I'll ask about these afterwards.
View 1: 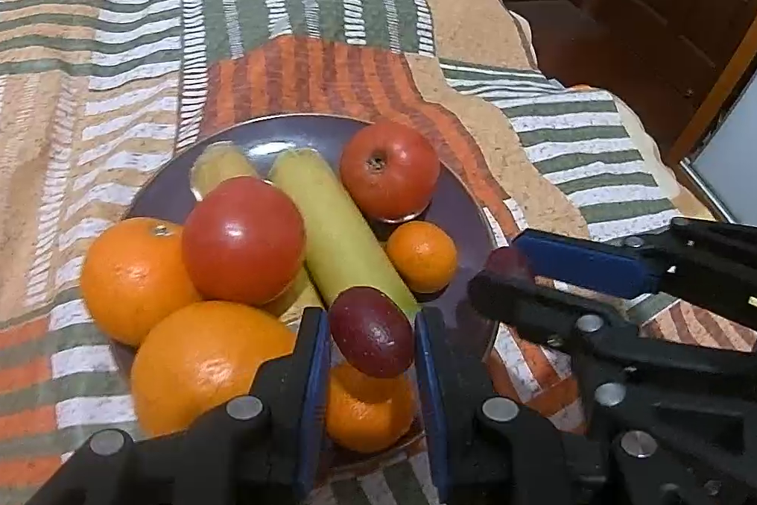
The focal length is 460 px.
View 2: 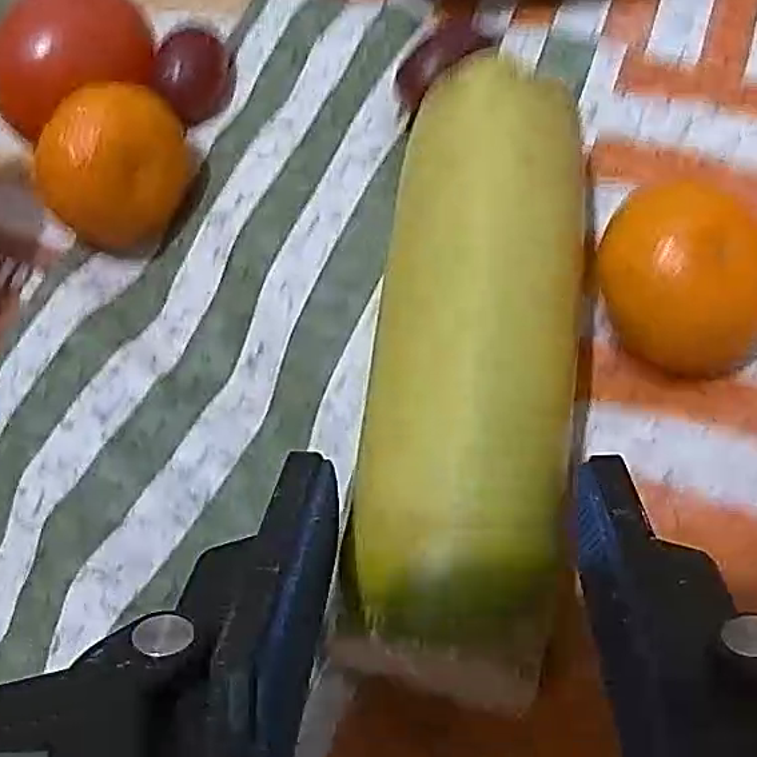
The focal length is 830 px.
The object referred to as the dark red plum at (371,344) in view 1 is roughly 3 centimetres long.
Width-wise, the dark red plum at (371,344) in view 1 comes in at 2 centimetres.
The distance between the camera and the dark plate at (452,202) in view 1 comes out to 24 centimetres.
